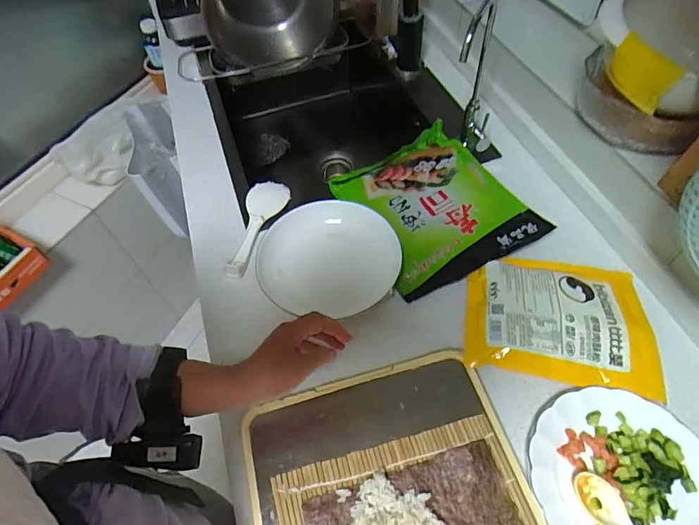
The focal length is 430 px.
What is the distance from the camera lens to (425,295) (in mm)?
596

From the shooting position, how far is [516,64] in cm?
79.8

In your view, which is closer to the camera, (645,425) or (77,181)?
(645,425)

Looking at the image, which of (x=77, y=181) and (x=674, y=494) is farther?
(x=77, y=181)

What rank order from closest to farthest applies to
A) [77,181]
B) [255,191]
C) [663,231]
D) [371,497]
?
[371,497], [663,231], [255,191], [77,181]

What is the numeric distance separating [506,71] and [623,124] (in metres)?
0.318

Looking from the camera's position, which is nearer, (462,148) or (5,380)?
(5,380)

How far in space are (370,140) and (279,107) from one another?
0.255 metres

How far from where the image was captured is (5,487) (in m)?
0.210

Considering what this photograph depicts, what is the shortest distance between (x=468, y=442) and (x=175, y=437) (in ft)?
0.969

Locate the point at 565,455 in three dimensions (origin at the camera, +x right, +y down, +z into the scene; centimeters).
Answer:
(23.4, 20.9, 46.7)

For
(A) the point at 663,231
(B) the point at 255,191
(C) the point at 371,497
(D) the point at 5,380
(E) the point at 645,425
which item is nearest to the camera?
(D) the point at 5,380

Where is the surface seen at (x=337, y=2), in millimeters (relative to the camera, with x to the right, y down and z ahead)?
(-31, -650, 1081)

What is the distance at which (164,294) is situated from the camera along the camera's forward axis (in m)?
1.221

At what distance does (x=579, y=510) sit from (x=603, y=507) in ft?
0.074

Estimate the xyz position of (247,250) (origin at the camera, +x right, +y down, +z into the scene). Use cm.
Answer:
(-15.2, -1.8, 64.4)

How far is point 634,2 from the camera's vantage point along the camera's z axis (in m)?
0.543

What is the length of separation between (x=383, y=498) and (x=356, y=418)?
3.42 inches

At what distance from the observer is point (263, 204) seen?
2.272ft

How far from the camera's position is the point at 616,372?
51.3 cm

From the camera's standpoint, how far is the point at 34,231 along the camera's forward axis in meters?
1.118

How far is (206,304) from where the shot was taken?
62.7 cm

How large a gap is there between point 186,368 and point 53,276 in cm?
79.4
